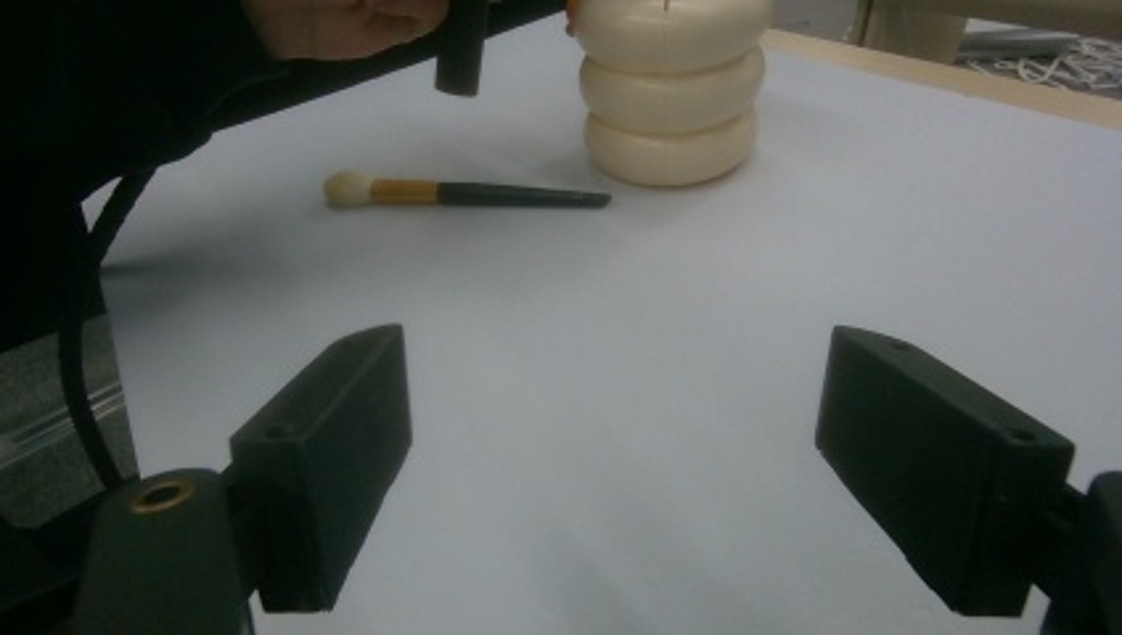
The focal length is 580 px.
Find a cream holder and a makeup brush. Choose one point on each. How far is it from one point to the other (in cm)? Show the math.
Cream holder: at (670, 70), depth ≈ 27.8 cm
Makeup brush: at (353, 191), depth ≈ 35.0 cm
Gap across the image ≈ 18.5 cm
Depth gap = 35.0 − 27.8 = 7.2 cm
Total distance = √(gap across the image² + depth gap²) = √(18.5² + 7.2²) = 19.9 cm
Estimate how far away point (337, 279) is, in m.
0.302
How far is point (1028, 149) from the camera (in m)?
0.317
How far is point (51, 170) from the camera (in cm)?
25.2
